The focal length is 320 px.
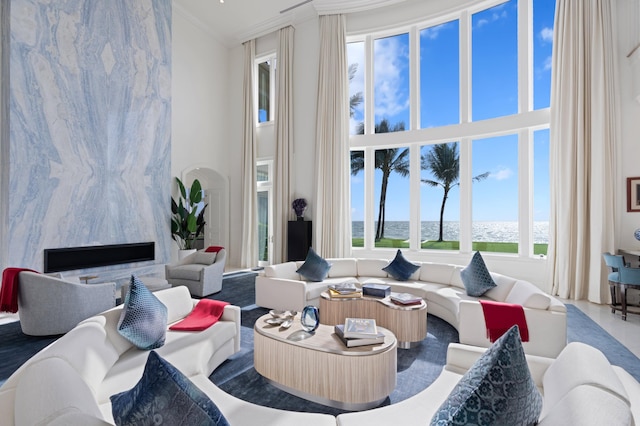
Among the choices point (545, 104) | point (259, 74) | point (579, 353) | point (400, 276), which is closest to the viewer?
point (579, 353)

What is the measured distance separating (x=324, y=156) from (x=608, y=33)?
5.03 m

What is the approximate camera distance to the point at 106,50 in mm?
5598

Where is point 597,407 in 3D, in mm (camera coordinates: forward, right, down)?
(947, 817, 572)

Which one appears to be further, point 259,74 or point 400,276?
point 259,74

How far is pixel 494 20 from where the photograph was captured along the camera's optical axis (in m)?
6.12

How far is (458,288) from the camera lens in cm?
420

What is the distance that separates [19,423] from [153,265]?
232 inches

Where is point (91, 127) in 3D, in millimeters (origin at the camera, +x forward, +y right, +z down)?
(5402, -3834, -1435)

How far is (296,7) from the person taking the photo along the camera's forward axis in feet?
23.6

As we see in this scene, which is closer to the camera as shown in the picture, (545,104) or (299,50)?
(545,104)

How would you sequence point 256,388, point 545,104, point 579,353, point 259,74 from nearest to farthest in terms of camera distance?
point 579,353, point 256,388, point 545,104, point 259,74

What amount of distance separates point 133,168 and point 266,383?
517 cm

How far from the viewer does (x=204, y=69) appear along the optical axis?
26.3 feet

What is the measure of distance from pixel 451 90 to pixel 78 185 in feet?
22.9

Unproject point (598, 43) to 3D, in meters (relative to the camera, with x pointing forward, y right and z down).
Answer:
(4.82, 4.17, -2.54)

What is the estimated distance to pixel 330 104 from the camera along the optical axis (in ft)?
23.3

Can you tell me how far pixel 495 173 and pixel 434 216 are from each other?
1.38 meters

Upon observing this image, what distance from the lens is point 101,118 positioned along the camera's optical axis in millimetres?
5535

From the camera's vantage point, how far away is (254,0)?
22.8 ft

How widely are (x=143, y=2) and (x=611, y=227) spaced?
8.84 metres

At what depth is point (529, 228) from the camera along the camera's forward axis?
18.7ft

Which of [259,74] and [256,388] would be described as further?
[259,74]
